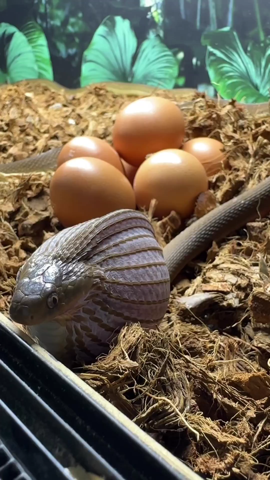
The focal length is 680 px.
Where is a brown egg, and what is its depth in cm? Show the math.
Pixel: (88, 191)
Edge pixels: (50, 194), (131, 186)
Size in the image = √((131 − 50)² + (194 − 186)²) = 81 px
Physical size ≈ 5.2 cm
Depth = focal length × physical size ÷ size in the image = 680 × 5.2 ÷ 81 = 43.7 cm
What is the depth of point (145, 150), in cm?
49.9
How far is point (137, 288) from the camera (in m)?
0.321
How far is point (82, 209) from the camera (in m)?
0.437
